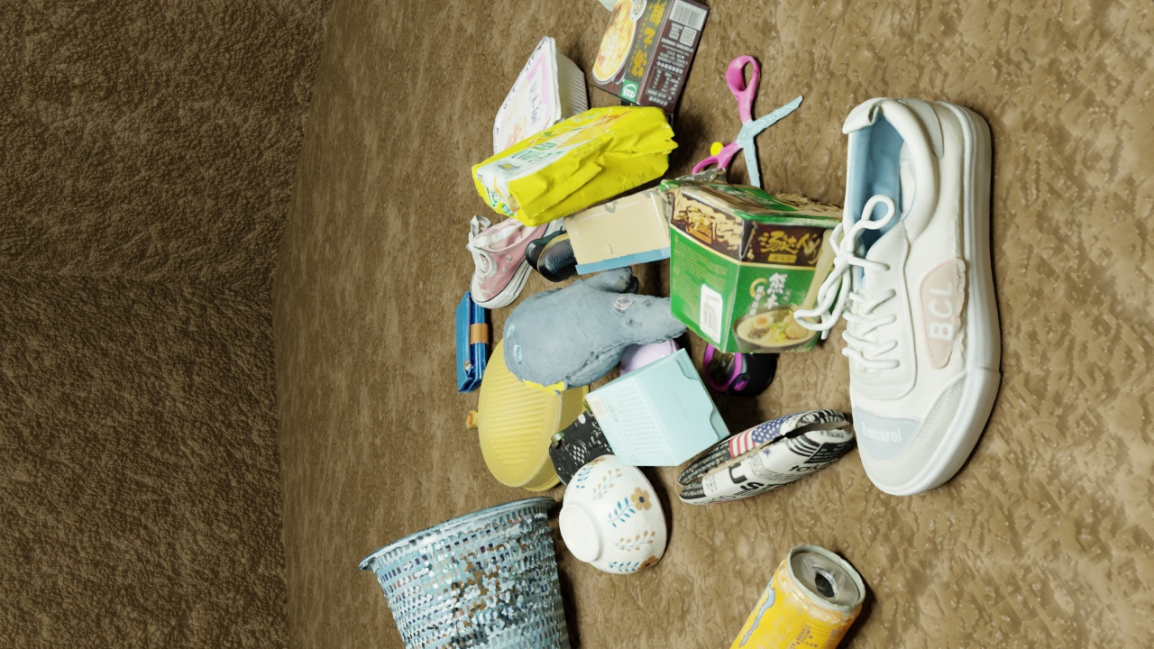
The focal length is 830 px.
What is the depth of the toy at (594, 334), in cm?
80.2
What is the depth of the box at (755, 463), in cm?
60.9
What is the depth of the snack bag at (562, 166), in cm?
80.6
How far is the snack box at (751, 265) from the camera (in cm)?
59.6
